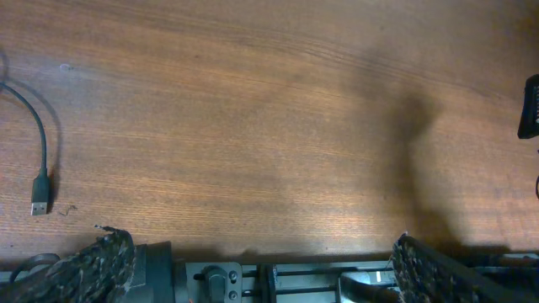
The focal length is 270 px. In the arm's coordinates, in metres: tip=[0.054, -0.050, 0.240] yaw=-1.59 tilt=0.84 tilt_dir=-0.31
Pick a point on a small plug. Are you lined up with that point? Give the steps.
Small plug: at (42, 183)
Where the gripper would land, going straight down: (203, 247)
Offset right in the picture ≈ -0.174 m
Offset up in the picture ≈ 0.062 m
Picture right, in the arm's axes = (cos(yaw), sin(yaw)) = (cos(-1.59), sin(-1.59)) = (-0.019, -1.000)
Picture up, in the arm's axes = (-sin(yaw), cos(yaw)) = (1.000, -0.019)
Move = offset right * picture right + offset up * picture up = -0.174 * (-0.019, -1.000) + 0.062 * (1.000, -0.019) = (0.065, 0.173) m
Target = tip + move = (0.054, -0.050) + (0.065, 0.173) = (0.119, 0.123) m
Length of the move = sqrt(0.065^2 + 0.173^2) = 0.185 m
Lined up (within 0.02 m)? 0.185 >= 0.02, so no
